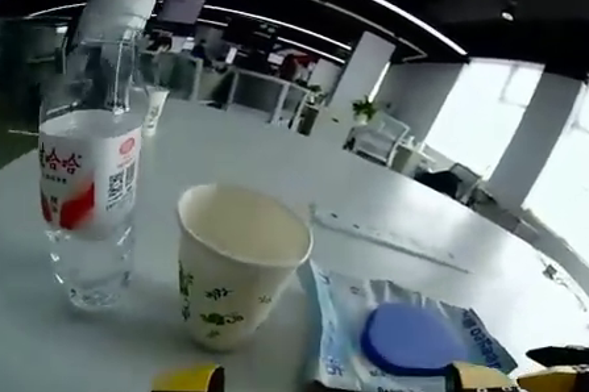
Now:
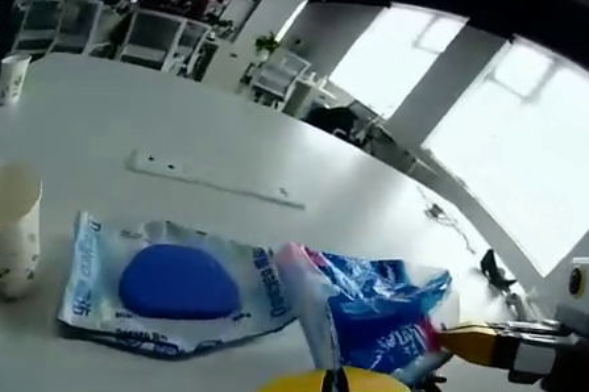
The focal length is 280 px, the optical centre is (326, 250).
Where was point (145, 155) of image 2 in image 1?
[325, 211]
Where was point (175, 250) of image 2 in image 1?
[406, 309]
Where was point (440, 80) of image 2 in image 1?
[531, 135]
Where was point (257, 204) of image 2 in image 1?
[437, 267]
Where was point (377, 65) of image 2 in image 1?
[469, 124]
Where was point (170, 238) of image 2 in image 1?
[393, 297]
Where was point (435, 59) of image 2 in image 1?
[523, 113]
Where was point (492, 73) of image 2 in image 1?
[576, 120]
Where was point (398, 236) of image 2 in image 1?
[535, 297]
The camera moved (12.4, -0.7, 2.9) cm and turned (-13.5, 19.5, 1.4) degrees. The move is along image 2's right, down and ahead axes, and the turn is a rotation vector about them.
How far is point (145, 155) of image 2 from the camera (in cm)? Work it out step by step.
In image 1: (325, 211)
Lens distortion: too large to triangulate
Estimated depth ≈ 31.5 cm
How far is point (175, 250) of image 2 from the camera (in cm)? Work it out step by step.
In image 1: (406, 309)
Lens distortion: too large to triangulate
Estimated depth ≈ 22.9 cm
